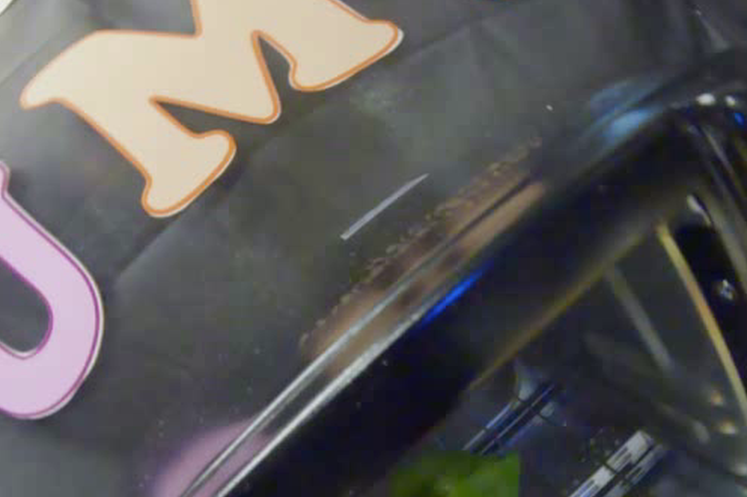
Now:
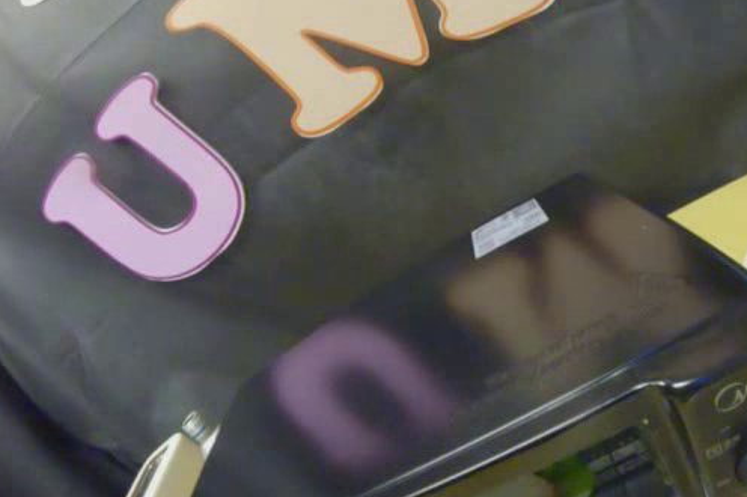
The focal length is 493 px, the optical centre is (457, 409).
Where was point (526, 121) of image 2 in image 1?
[390, 170]
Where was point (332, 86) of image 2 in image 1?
[182, 156]
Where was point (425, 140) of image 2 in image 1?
[286, 208]
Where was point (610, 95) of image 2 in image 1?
[472, 130]
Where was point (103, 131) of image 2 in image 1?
out of view
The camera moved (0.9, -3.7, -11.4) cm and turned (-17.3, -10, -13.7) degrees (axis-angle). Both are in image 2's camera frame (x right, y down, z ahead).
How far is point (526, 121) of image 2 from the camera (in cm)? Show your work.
Same point in image 1: (390, 170)
Lens distortion: too large to triangulate
Depth ≈ 46.7 cm
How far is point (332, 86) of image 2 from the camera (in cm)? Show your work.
Same point in image 1: (182, 156)
Lens distortion: too large to triangulate
Depth ≈ 42.0 cm
